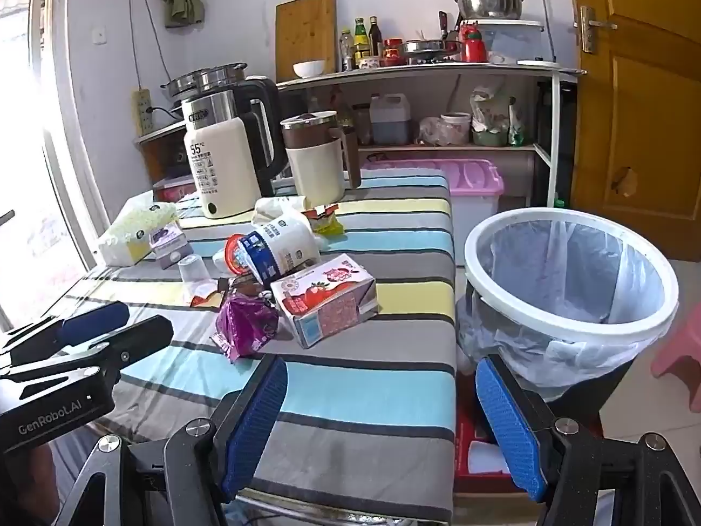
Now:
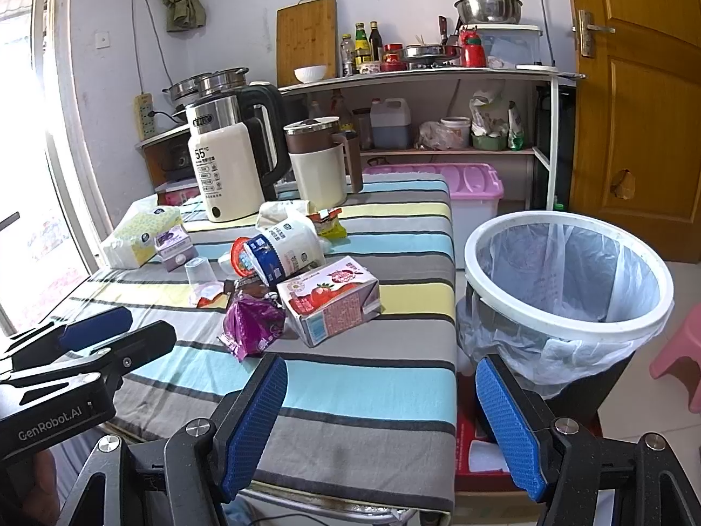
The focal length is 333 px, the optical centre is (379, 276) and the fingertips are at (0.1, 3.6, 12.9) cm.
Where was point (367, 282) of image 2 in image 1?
[364, 281]
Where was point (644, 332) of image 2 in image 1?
[649, 334]
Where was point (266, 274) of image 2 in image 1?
[260, 272]
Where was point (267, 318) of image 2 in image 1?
[260, 318]
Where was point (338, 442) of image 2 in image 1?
[331, 449]
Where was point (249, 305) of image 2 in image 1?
[241, 305]
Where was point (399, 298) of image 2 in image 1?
[397, 298]
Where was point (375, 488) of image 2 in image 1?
[370, 497]
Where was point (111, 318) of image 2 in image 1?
[109, 313]
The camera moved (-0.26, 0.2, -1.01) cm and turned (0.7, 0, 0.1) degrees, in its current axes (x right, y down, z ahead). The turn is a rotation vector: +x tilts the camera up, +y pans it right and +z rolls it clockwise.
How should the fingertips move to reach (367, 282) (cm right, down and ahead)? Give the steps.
Same point in image 1: (364, 281)
Lens distortion: small
Corrected for the turn = (364, 281) rotated by (-0.7, 0, -0.1) degrees = (364, 285)
Disparity in x = 364 - 367 = -3 px, too small to triangulate
Depth by eye ≈ 26.3 cm
Right of the camera = (x - centre x) · depth / focal length = (367 - 379) · 26.3 / 333 = -0.9 cm
Down from the camera = (y - centre y) · depth / focal length = (282 - 276) · 26.3 / 333 = 0.5 cm
From the fingertips = (right, down, depth) - fingertips = (-0.9, 0.5, 26.3) - (0.1, 3.6, 12.9) = (-1.0, -3.1, 13.4) cm
If I closed now, would that point be between the fingertips? no
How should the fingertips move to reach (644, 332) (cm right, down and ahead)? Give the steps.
Same point in image 1: (649, 334)
Lens distortion: too large to triangulate
Depth by eye ≈ 20.9 cm
Right of the camera ≈ 22.2 cm
Down from the camera ≈ 4.7 cm
From the fingertips = (right, down, depth) - fingertips = (22.2, 4.7, 20.9) - (0.1, 3.6, 12.9) = (22.1, 1.1, 8.0) cm
If I closed now, would that point be between the fingertips? no
